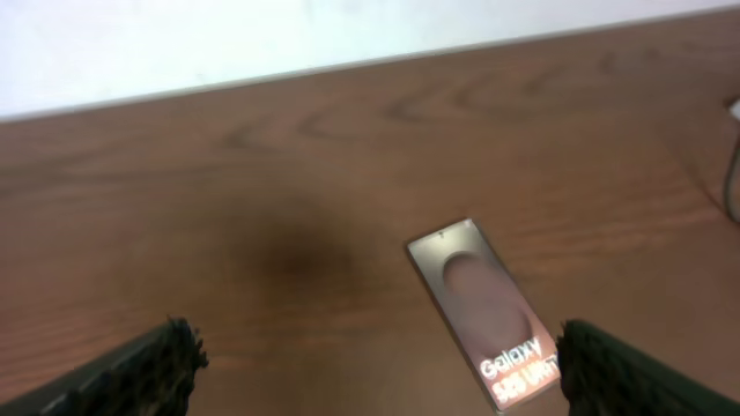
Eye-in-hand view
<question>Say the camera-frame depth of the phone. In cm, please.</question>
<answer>32.4 cm from the camera.</answer>
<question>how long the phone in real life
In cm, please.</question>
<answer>It's 16.2 cm long.</answer>
